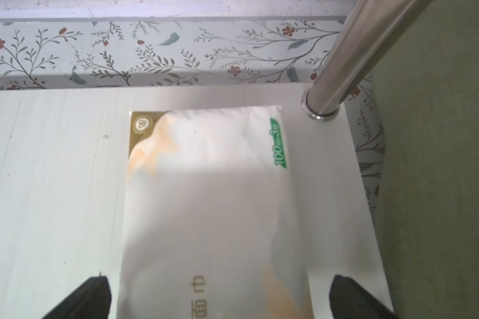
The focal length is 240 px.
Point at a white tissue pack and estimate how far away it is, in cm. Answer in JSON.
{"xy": [214, 309], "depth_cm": 9.6}
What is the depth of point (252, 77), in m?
0.29
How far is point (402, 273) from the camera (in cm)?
15.1
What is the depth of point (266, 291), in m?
0.10
